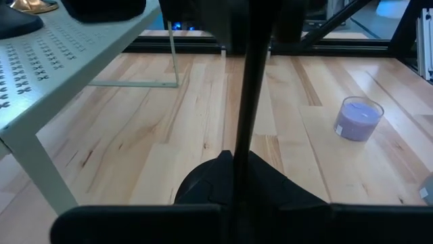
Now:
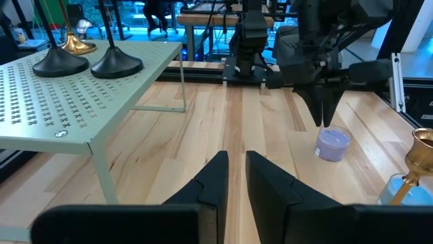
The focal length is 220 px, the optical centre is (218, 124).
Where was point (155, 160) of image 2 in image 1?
[142, 147]
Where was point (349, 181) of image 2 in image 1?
[380, 165]
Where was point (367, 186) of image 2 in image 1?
[404, 171]
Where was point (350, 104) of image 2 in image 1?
[369, 72]
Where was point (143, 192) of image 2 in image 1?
[127, 188]
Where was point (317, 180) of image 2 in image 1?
[341, 165]
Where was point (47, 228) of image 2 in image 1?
on the gripper
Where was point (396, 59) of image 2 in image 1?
[428, 16]
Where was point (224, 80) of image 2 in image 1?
[223, 50]
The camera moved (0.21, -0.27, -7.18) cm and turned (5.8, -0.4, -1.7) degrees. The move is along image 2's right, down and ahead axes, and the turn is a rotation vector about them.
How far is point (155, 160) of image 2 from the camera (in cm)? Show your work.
In image 1: (142, 147)
Lens distortion: small
Without the rotation = (142, 147) rotated by (-5.8, 0.4, 1.7) degrees = (142, 167)
Shift in x = 142 - 155 = -13 px
Pixels from centre = 142 - 218 = -76 px
Depth = (focal length * move right - pixels from centre * move ahead) / shift = (220 * 0.21 - (-76) * (-7.18)) / (-13) = (46.2 - 545.68) / (-13) = -499.48 / (-13) = 38.4 cm
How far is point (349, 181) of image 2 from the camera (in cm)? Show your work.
In image 1: (380, 165)
Lens distortion: small
Without the rotation = (380, 165) rotated by (-5.8, 0.4, 1.7) degrees = (385, 194)
Shift in x = 385 - 349 = 36 px
Pixels from centre = 385 - 218 = 167 px
Depth = (focal length * move right - pixels from centre * move ahead) / shift = (220 * 0.21 - 167 * (-7.18)) / 36 = (46.2 - (-1199.06)) / 36 = 1245.26 / 36 = 34.6 cm
